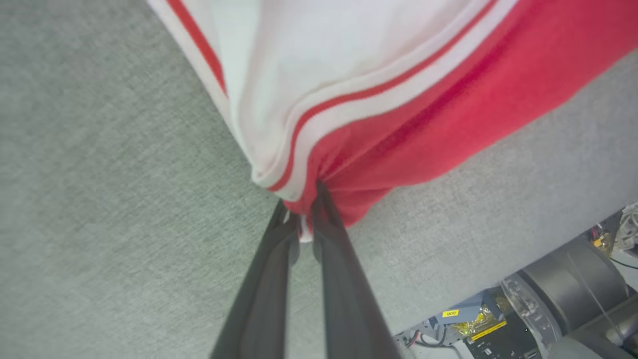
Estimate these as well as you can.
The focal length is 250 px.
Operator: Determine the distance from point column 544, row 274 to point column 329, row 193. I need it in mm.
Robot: The actual distance between point column 544, row 274 and point column 329, row 193 is close to 405 millimeters.
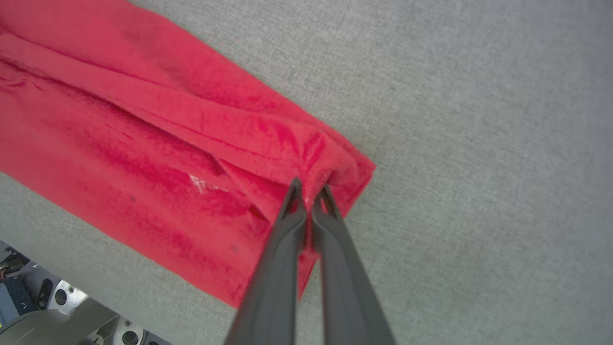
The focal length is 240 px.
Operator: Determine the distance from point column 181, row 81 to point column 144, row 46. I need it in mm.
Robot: The actual distance between point column 181, row 81 and point column 144, row 46 is close to 33 millimeters.
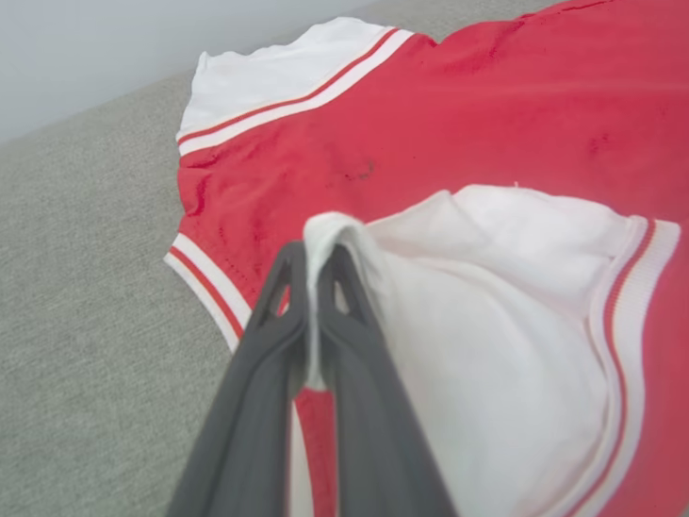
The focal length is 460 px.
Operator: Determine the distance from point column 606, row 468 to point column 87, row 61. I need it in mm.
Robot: The actual distance between point column 606, row 468 and point column 87, row 61 is close to 529 millimeters.
